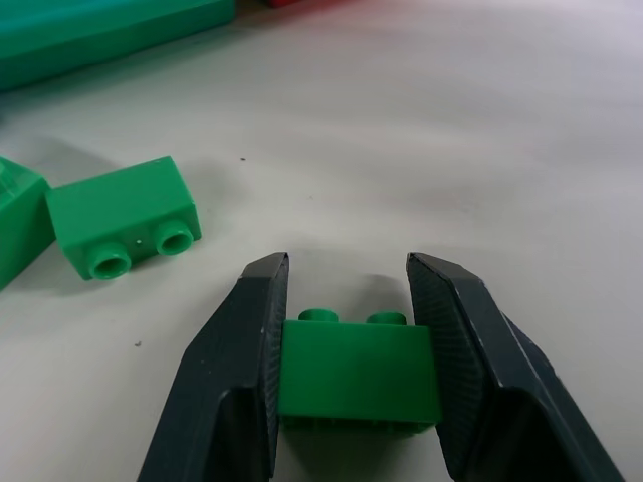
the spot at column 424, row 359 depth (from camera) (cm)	8
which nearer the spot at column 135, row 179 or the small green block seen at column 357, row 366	small green block seen at column 357, row 366
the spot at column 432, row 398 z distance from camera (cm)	8
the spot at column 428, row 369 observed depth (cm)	8
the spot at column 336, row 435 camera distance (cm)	8
